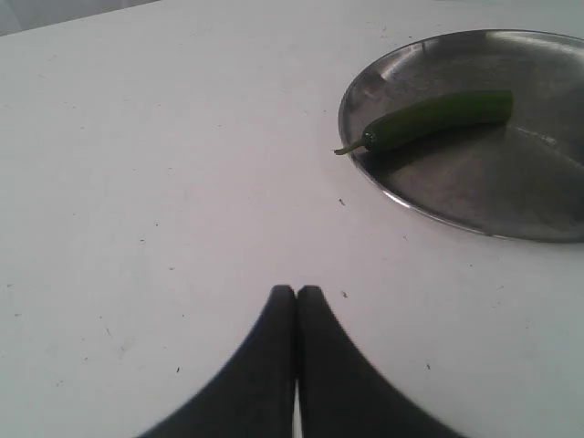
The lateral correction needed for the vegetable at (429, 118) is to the right.
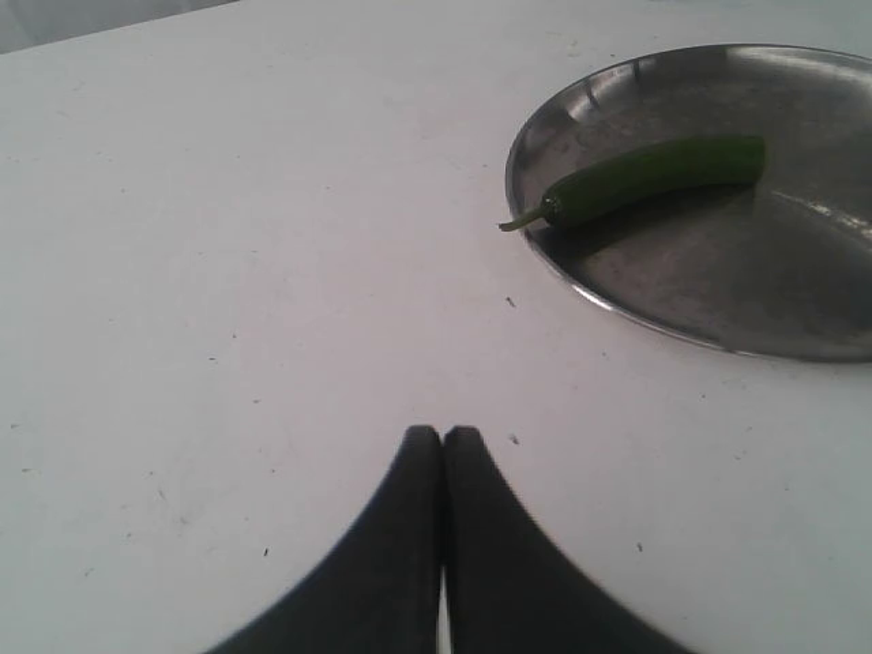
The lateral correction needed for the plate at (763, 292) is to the right.
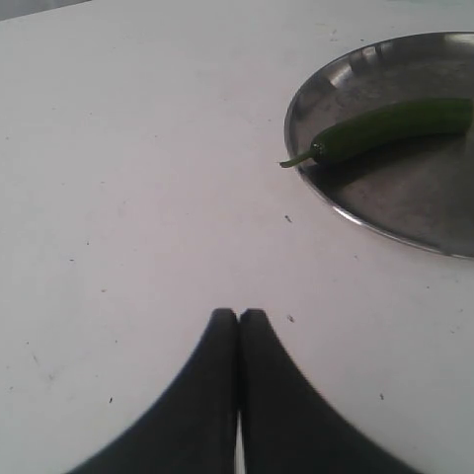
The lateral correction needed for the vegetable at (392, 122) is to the right.
